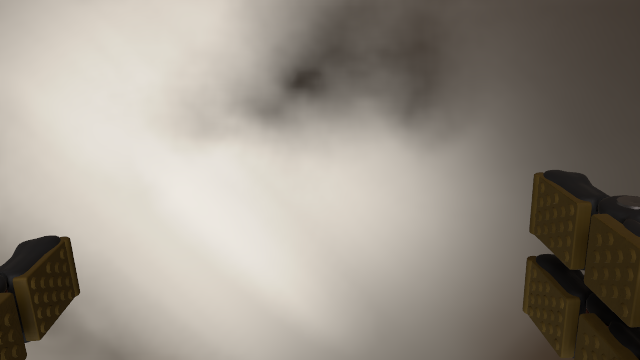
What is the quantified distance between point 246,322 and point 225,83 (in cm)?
12.1

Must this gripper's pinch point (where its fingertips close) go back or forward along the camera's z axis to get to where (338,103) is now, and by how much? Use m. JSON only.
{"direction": "forward", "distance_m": 0.090}

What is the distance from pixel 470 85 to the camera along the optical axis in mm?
257

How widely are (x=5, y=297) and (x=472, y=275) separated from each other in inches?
8.54

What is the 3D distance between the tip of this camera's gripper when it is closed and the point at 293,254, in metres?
0.114

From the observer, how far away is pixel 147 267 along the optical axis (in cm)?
27.9

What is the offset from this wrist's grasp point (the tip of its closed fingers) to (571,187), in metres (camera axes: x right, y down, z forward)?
(0.069, -0.019, -0.022)

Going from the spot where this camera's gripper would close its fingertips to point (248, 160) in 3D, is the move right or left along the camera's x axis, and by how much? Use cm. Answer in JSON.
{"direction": "left", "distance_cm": 2.8}

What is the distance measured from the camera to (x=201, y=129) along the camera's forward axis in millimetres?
259

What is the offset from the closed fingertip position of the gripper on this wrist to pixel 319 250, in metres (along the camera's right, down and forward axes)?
(0.005, 0.013, 0.112)

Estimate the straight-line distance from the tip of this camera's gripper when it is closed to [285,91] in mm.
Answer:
108

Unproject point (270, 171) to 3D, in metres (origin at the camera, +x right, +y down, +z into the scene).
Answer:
(-0.023, -0.004, 0.267)

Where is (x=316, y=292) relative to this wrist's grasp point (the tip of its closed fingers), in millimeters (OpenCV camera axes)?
(3, 35, 119)

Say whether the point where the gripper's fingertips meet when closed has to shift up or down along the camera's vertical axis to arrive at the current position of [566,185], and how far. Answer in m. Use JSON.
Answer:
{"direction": "up", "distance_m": 0.020}

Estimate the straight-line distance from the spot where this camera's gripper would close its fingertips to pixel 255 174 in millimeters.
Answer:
105

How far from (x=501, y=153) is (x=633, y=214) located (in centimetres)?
14.2

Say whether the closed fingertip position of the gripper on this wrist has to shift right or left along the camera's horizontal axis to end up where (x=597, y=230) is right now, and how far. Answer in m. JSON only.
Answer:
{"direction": "right", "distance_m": 0.068}

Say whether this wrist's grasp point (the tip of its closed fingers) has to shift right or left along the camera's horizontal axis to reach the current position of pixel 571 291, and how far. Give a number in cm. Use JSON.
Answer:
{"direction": "right", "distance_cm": 7.0}

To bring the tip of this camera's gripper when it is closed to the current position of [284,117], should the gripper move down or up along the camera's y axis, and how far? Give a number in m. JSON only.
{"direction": "up", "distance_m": 0.050}

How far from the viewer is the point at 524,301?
0.171 metres
